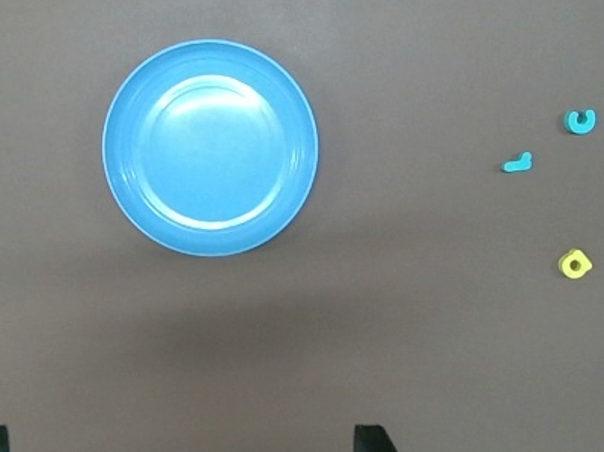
Question: Looking at the picture, what's the actual width of the blue plate? Use a full sentence.
Answer: The blue plate measures 7.7 inches across.

